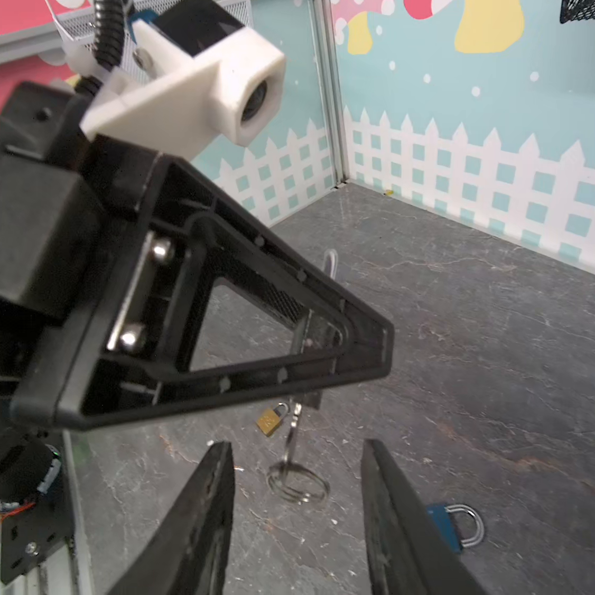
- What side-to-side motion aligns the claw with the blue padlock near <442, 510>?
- Close to 13.7 cm right.
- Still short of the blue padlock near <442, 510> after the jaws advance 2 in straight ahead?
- Yes.
